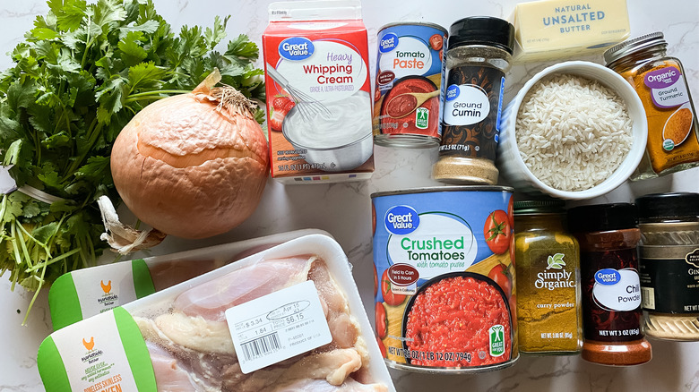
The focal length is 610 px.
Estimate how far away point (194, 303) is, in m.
0.385
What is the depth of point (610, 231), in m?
0.401
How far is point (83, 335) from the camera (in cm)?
37.4
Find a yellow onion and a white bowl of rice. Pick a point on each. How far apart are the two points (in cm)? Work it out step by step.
Yellow onion: at (192, 162), depth ~ 37.1 cm
White bowl of rice: at (573, 132), depth ~ 39.6 cm
Offset in the image plane ~ 24.0 cm
Depth offset = 39.6 - 37.1 = 2.5 cm
Total distance = sqrt(offset in the image plane**2 + depth offset**2) = sqrt(24.0**2 + 2.5**2) = 24.1 cm
